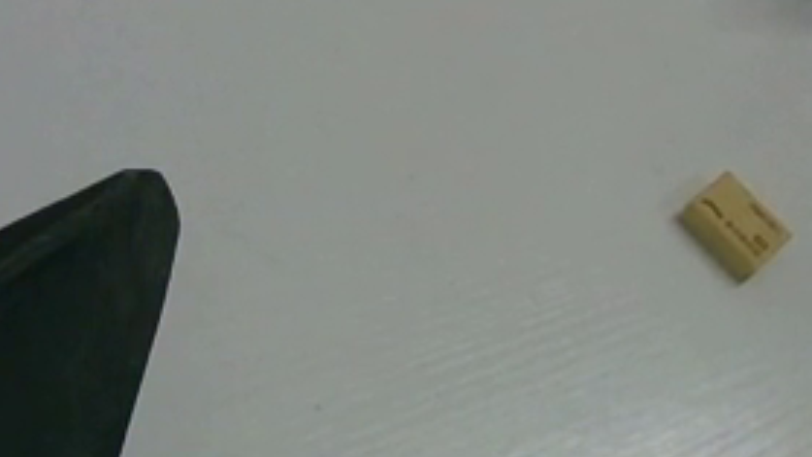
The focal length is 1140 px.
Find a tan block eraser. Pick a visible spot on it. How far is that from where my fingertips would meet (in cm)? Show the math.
Where the fingertips would meet: pixel (507, 195), depth ≈ 14.9 cm
Tan block eraser: pixel (734, 228), depth ≈ 38.2 cm
Ahead = object depth - fingertip depth = 38.2 - 14.9 = 23.3 cm
Right of the fingertips ≈ 6.7 cm
Down from the fingertips ≈ 3.7 cm
Distance = √(ahead² + right² + down²) = √(23.3² + 6.7² + 3.7²) = 24.5 cm
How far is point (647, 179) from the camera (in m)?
0.396
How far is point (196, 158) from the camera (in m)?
0.350
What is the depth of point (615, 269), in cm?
37.3
